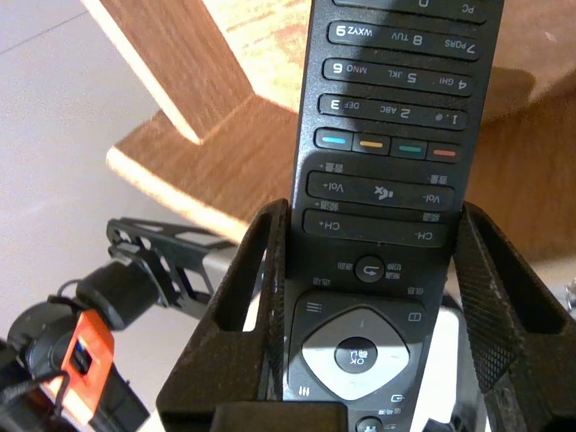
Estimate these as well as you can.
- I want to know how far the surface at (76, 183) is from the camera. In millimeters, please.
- Around 828 millimeters
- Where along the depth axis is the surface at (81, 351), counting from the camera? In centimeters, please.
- Around 48.9 centimeters
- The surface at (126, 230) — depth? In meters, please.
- Around 0.549 meters
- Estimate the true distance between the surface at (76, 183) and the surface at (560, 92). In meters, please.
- Around 0.862 meters
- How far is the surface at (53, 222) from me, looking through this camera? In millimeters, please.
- Around 814 millimeters
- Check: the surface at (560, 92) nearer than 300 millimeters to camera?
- Yes
